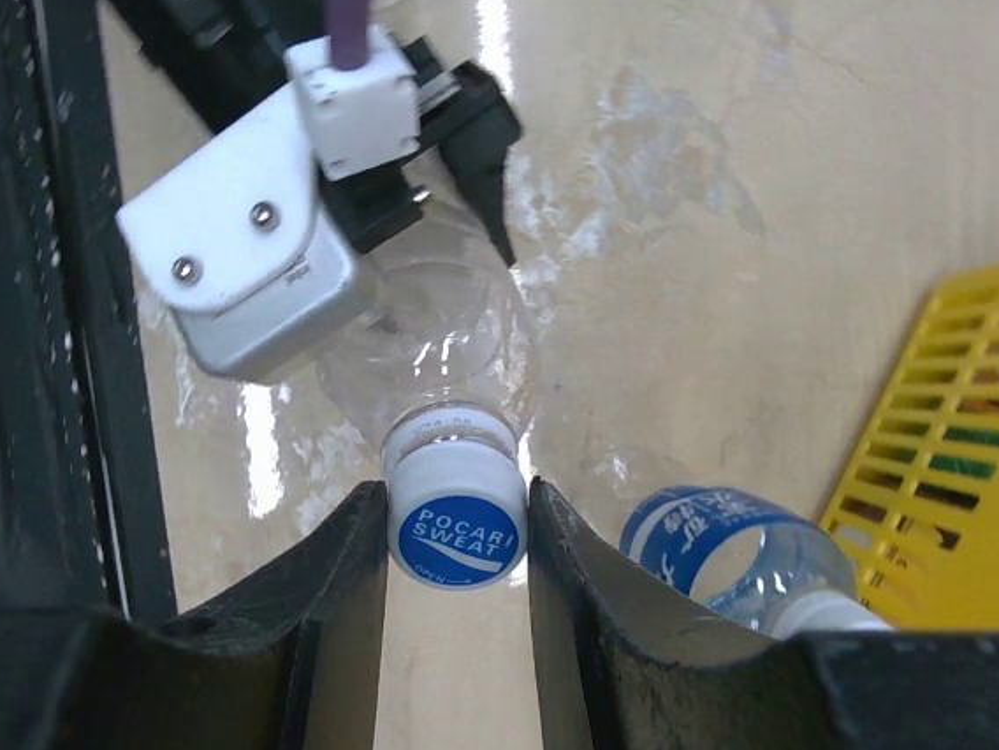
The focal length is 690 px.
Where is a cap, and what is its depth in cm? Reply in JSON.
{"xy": [456, 490], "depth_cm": 13.4}
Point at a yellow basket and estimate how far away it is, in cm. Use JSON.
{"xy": [920, 506], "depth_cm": 31.7}
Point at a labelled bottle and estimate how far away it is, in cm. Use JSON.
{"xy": [459, 411], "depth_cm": 15.3}
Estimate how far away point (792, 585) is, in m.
0.215
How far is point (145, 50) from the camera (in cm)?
19.3
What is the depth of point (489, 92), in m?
0.180
